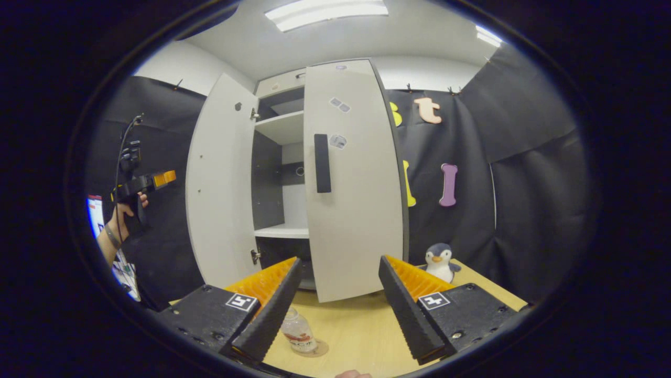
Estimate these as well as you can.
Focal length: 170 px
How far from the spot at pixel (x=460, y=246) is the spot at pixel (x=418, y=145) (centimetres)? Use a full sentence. The vector from the spot at pixel (x=418, y=145) to the spot at pixel (x=460, y=246) has a length of 80.2 centimetres.
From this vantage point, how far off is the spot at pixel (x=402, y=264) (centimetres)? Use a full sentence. The camera is separated from the spot at pixel (x=402, y=264) by 12.2 centimetres.
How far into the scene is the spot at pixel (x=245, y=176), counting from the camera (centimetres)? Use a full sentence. Along the camera's viewing axis, the spot at pixel (x=245, y=176) is 50.7 centimetres out.
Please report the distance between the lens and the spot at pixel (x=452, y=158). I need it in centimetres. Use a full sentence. The distance between the camera and the spot at pixel (x=452, y=158) comes out to 85.8 centimetres.
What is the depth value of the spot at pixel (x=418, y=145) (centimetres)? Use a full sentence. Judging by eye, the spot at pixel (x=418, y=145) is 90.7 centimetres from the camera.
